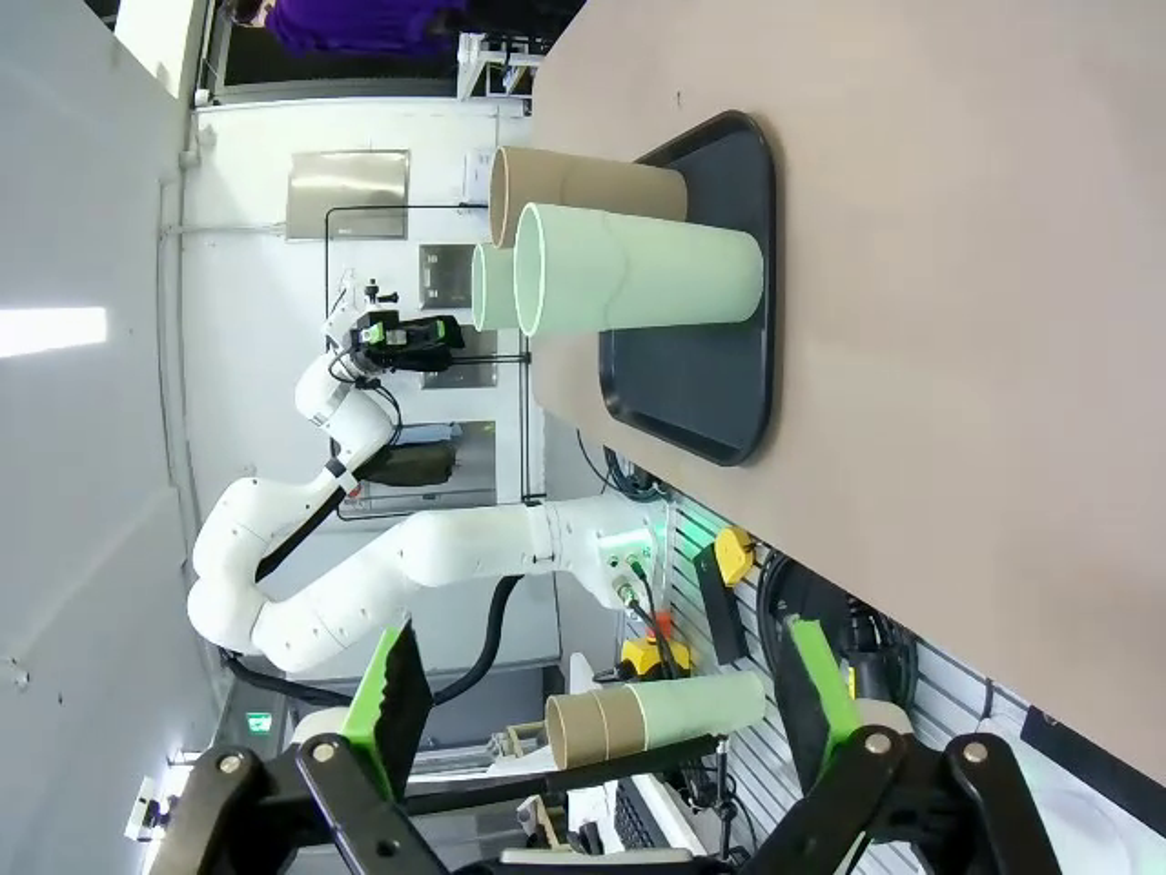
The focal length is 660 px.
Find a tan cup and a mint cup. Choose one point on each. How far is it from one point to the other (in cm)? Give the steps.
Tan cup: pixel (529, 174), depth: about 47.8 cm
Mint cup: pixel (593, 272), depth: about 38.9 cm
Difference in the image plane: about 11.7 cm
Depth difference = 47.8 - 38.9 = 8.9 cm
Total distance = sqrt(difference in the image plane^2 + depth difference^2) = sqrt(11.7^2 + 8.9^2) = 14.7 cm
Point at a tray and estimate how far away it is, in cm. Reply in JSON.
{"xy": [698, 387], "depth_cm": 53.8}
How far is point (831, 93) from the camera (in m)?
0.343
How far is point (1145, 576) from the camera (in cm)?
18.7
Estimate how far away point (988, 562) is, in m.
0.270
